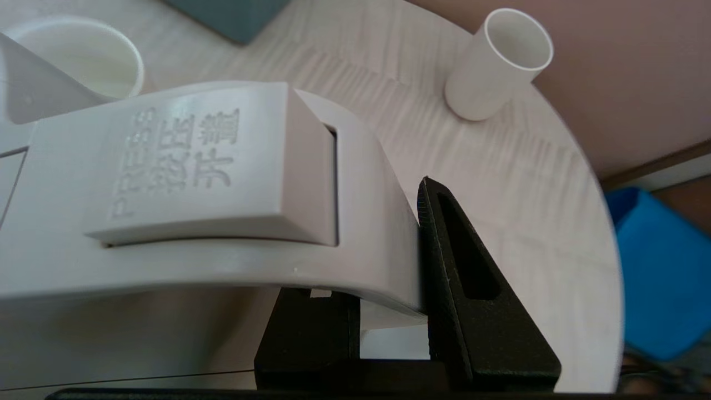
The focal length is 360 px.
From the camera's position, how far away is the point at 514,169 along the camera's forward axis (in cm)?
41.7

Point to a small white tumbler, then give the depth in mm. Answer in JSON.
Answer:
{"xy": [500, 61], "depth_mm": 341}

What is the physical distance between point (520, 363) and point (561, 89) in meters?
0.611

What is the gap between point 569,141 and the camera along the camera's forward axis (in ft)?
1.480

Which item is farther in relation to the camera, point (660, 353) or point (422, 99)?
point (660, 353)

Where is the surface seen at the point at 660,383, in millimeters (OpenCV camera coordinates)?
(581, 347, 679)

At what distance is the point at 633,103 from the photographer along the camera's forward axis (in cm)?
54.8

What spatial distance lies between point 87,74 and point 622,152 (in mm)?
799

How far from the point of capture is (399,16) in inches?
18.13

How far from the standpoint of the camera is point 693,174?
61.8 centimetres

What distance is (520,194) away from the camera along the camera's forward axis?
40.6 centimetres

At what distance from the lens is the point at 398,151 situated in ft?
1.282

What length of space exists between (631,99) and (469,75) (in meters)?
0.345

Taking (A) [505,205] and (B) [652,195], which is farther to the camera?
(B) [652,195]

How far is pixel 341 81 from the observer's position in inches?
16.00

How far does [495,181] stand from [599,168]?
0.453 metres

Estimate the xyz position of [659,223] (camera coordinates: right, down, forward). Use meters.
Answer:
(0.531, 0.038, 0.622)

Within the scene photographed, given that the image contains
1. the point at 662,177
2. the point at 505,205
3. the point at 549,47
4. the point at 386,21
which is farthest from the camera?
the point at 662,177
